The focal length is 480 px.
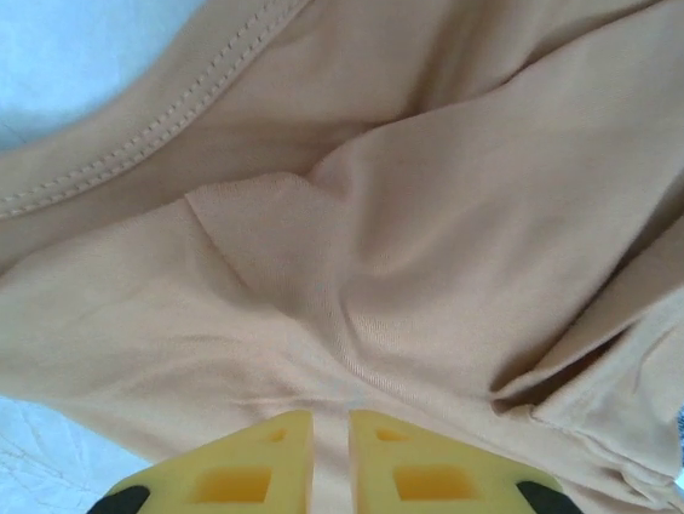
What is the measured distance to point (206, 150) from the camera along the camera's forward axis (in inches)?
4.11

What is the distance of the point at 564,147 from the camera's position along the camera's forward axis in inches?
4.07

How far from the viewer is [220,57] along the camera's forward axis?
9.6 cm

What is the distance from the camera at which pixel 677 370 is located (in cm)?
12.8

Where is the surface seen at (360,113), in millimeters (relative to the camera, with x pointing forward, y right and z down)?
(105, 4, -32)

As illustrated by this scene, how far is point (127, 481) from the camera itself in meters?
0.065

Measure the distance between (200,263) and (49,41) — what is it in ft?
0.176

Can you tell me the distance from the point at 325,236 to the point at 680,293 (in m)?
0.084

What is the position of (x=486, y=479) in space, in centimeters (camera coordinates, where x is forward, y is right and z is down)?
(6.5, 2.0, 3.0)

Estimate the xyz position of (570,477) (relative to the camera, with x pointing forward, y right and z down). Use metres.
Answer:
(0.149, 0.071, 0.068)

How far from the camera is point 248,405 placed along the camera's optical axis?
11.8cm

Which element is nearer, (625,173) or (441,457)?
(441,457)

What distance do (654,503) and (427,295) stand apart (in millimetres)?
125

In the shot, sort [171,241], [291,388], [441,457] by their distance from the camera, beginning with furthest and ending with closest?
[291,388] > [171,241] > [441,457]

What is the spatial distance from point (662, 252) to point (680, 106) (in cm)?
3.3

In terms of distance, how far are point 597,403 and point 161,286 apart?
0.371 feet

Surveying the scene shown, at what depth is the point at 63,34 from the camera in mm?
92

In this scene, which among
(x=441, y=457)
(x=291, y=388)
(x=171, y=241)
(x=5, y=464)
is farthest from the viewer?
(x=5, y=464)

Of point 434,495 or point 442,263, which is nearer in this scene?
point 434,495

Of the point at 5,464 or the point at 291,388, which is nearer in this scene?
the point at 291,388

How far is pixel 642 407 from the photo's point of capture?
0.132 m

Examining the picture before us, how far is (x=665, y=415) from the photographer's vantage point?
136 mm

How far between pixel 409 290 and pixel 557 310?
37 millimetres
